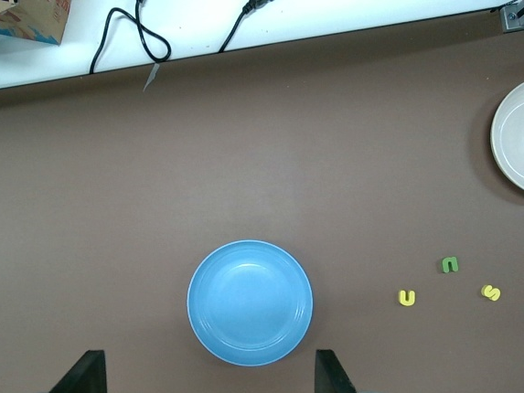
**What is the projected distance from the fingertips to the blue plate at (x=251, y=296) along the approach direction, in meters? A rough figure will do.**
0.41

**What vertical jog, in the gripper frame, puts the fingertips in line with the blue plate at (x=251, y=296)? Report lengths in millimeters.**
down: 92

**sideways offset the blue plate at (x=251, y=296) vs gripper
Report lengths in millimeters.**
right: 37

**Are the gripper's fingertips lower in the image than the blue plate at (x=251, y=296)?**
yes

